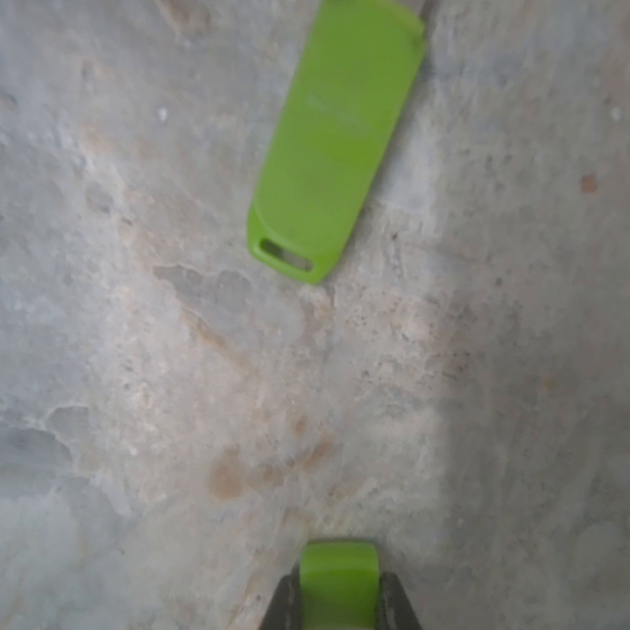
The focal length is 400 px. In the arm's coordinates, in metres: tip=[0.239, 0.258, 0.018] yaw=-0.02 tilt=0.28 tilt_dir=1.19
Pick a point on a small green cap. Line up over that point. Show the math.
Small green cap: pixel (339, 569)
Spot straight below the gripper: (339, 591)
Gap right in the picture ~ -0.001 m
Gap up in the picture ~ 0.010 m
Picture right, in the arm's axes = (cos(yaw), sin(yaw)) = (cos(-0.02), sin(-0.02)) = (1.000, -0.020)
Picture up, in the arm's axes = (-sin(yaw), cos(yaw)) = (0.020, 1.000)
Move = gap right * picture right + gap up * picture up = -0.001 * (1.000, -0.020) + 0.010 * (0.020, 1.000) = (-0.001, 0.010) m
New position = tip + move = (0.239, 0.258) + (-0.001, 0.010) = (0.238, 0.268) m
Length of the move = sqrt((-0.001)**2 + 0.010**2) = 0.010 m
Lined up already (within 0.02 m)? 0.010 < 0.02, so yes
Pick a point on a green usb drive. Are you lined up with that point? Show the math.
Green usb drive: pixel (336, 131)
Spot straight below the gripper: (339, 591)
Gap right in the picture ~ -0.002 m
Gap up in the picture ~ 0.092 m
Picture right, in the arm's axes = (cos(yaw), sin(yaw)) = (cos(-0.02), sin(-0.02)) = (1.000, -0.020)
Picture up, in the arm's axes = (-sin(yaw), cos(yaw)) = (0.020, 1.000)
Move = gap right * picture right + gap up * picture up = -0.002 * (1.000, -0.020) + 0.092 * (0.020, 1.000) = (0.000, 0.092) m
New position = tip + move = (0.239, 0.258) + (0.000, 0.092) = (0.239, 0.350) m
Length of the move = sqrt(0.000**2 + 0.092**2) = 0.092 m
Lined up (within 0.02 m)? 0.092 >= 0.02, so no
